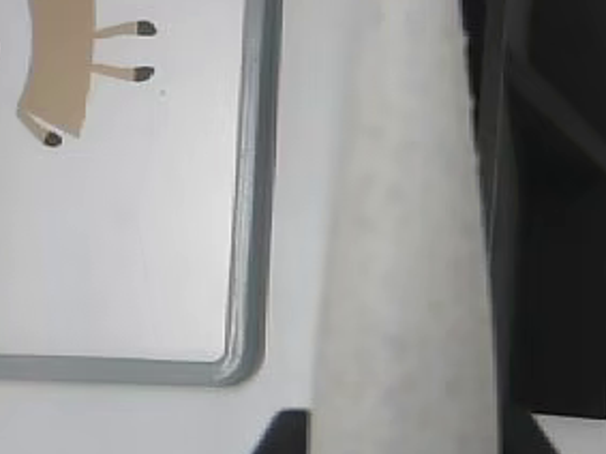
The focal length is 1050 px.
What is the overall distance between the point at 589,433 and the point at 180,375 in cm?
13.3

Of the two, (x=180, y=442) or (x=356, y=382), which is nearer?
(x=356, y=382)

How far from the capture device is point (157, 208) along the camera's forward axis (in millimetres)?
358

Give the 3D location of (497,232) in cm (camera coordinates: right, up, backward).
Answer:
(4.4, -0.1, -23.3)

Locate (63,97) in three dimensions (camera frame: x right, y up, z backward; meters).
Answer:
(-0.081, 0.044, -0.371)

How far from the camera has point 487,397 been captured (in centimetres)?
9.8

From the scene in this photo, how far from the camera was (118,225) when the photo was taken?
1.183ft

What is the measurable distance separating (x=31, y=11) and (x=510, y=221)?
20.0cm

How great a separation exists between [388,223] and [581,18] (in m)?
0.254

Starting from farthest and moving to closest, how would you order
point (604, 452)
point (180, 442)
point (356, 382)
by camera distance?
point (180, 442) → point (604, 452) → point (356, 382)

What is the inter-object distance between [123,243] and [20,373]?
5.5cm

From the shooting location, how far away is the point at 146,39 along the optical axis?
366 millimetres

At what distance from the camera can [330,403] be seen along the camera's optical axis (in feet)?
0.315

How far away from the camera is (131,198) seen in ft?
1.183

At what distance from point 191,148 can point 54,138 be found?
1.91 inches

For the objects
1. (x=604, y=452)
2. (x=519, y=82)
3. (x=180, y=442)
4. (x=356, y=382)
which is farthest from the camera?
(x=180, y=442)

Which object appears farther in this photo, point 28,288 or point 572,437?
point 28,288

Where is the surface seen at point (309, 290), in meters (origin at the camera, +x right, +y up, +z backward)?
(0.002, -0.021, -0.347)

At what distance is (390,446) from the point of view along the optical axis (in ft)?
0.299

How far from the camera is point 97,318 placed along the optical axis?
0.358 metres

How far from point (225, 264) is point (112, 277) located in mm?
39

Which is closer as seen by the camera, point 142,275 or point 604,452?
point 604,452

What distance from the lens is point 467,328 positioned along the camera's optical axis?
98mm
